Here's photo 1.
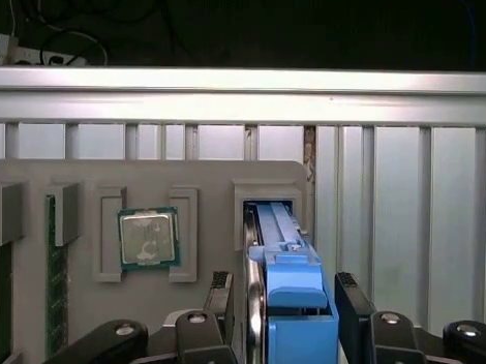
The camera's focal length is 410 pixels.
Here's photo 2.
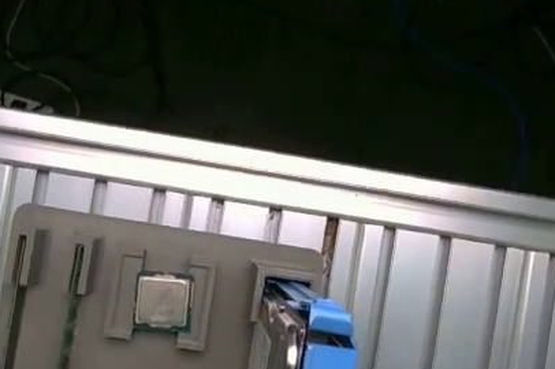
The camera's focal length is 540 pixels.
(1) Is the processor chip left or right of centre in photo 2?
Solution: Left.
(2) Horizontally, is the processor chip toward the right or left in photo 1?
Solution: Left.
